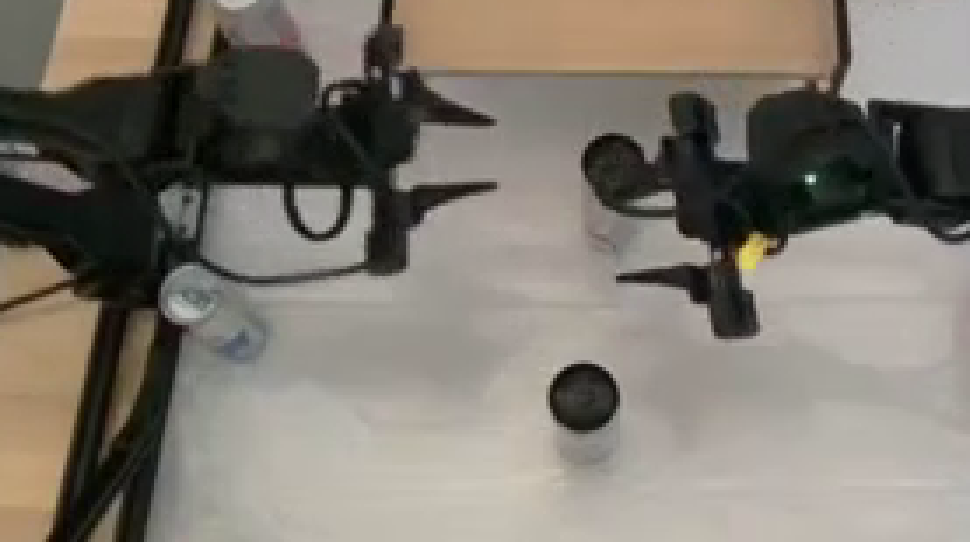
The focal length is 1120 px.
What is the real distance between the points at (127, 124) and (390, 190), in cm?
18.0
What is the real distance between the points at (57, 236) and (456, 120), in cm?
33.6
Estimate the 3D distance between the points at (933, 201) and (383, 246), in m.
0.375
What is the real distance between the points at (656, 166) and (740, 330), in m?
0.138
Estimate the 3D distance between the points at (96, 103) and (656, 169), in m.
0.388
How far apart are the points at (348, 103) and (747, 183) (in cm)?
28.2
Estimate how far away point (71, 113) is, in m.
0.731
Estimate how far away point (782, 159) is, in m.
0.703
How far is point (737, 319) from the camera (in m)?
0.777
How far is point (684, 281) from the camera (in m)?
0.799
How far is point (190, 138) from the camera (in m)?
0.727
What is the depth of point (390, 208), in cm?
80.3
